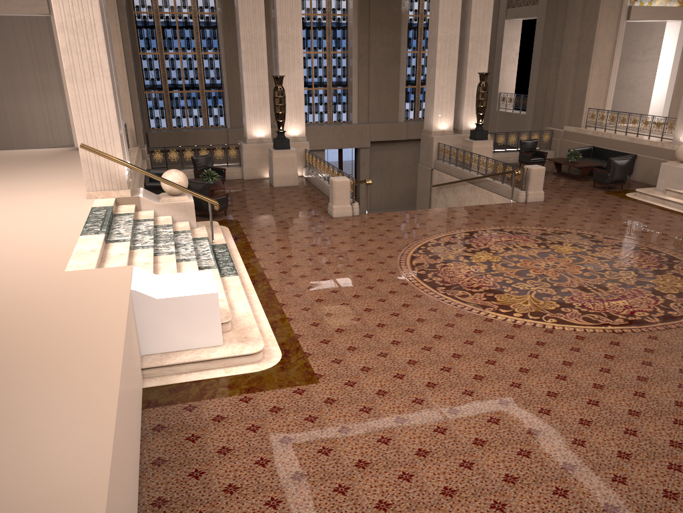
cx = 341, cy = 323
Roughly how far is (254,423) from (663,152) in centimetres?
1473

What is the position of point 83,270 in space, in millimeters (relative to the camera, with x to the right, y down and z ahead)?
(-3036, -624, 6902)

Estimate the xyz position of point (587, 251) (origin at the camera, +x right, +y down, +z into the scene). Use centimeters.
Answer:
(447, -132, 1067)

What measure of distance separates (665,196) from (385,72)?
1350 cm

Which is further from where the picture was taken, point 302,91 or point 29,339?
point 302,91

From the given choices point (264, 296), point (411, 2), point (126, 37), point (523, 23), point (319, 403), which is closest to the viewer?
point (319, 403)

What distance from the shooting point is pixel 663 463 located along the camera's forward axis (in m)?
5.12

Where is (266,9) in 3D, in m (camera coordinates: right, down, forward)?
(-2.78, -11.62, 21.75)

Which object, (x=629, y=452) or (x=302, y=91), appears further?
(x=302, y=91)

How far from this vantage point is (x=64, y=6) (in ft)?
30.2

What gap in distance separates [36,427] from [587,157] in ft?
58.0

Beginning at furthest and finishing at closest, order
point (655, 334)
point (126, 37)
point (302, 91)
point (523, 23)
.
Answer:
point (523, 23)
point (302, 91)
point (126, 37)
point (655, 334)

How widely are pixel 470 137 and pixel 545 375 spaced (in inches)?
501

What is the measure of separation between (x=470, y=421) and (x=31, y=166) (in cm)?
1238

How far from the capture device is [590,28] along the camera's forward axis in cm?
1803

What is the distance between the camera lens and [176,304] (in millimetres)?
6590

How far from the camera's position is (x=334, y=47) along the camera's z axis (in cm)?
2350

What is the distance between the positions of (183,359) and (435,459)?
10.1 feet

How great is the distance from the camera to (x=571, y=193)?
1510cm

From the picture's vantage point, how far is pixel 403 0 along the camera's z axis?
2297 centimetres

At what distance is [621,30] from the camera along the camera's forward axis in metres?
18.8

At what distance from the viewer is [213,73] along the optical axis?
22668 mm

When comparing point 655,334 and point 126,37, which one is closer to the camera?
point 655,334
